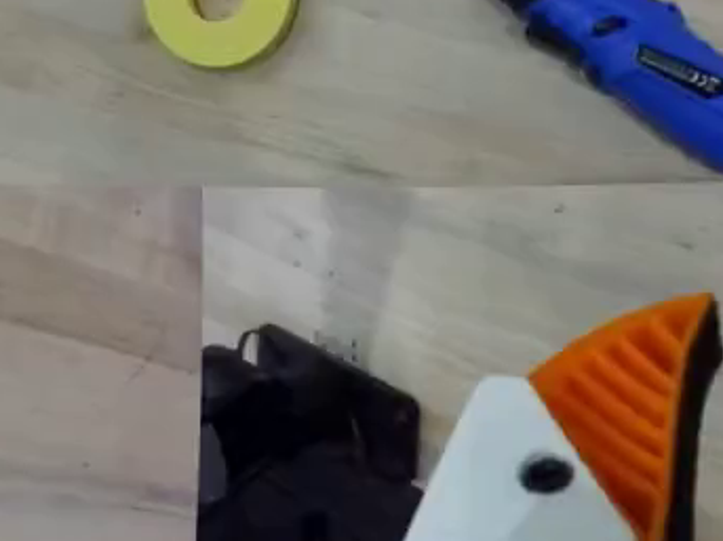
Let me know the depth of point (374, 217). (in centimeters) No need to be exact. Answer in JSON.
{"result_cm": 45}
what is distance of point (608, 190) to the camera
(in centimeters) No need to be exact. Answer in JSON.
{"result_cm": 44}
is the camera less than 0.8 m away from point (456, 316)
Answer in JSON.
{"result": true}
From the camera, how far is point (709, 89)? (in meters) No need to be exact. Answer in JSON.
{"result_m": 0.39}
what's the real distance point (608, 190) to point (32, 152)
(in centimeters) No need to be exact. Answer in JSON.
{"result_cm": 35}
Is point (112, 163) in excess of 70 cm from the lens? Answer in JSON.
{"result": false}
